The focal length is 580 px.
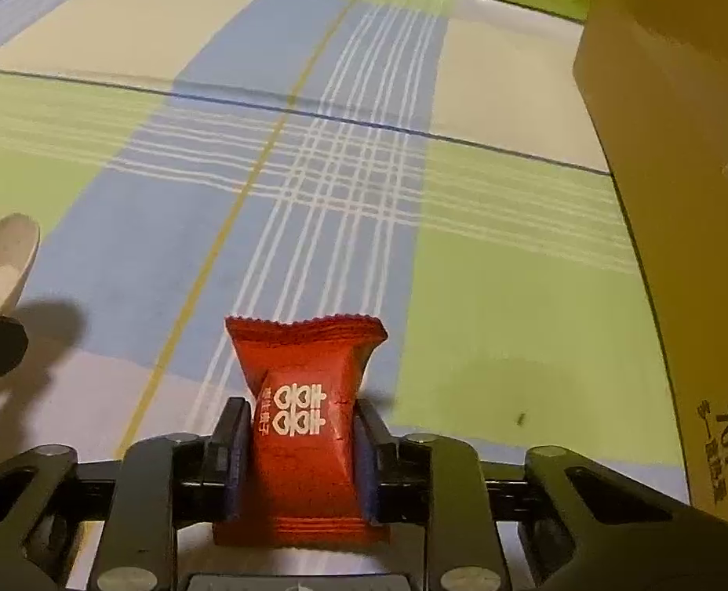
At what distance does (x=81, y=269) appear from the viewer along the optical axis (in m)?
0.204

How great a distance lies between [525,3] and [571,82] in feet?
0.453

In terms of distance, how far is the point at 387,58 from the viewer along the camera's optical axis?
0.350 metres

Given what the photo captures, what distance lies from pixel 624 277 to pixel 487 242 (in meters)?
0.066

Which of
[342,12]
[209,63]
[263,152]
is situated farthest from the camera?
[342,12]

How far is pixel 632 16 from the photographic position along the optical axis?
26.9cm

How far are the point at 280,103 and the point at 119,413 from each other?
0.639 feet

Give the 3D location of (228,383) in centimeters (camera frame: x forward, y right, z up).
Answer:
(18.2, -4.3, -2.8)

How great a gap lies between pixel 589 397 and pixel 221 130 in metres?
0.207

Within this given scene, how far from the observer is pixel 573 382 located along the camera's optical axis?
0.202 meters

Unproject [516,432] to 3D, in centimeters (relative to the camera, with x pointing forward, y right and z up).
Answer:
(18.5, 5.1, -4.5)

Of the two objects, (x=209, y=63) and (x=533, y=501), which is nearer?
(x=533, y=501)

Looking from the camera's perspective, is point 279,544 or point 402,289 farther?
point 402,289

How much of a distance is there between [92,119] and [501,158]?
0.214 meters

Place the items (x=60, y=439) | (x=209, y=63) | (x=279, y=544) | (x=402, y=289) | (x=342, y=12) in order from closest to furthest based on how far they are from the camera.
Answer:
(x=279, y=544)
(x=60, y=439)
(x=402, y=289)
(x=209, y=63)
(x=342, y=12)

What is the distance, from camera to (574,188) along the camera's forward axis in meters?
0.285

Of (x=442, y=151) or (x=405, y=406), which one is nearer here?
(x=405, y=406)

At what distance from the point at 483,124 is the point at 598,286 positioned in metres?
0.122

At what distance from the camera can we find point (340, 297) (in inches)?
8.44

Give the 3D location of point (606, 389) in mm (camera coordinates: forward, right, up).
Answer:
(202, 90, -35)

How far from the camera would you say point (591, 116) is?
0.336 meters

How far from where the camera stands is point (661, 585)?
0.183 ft

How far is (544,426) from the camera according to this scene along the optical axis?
188 mm
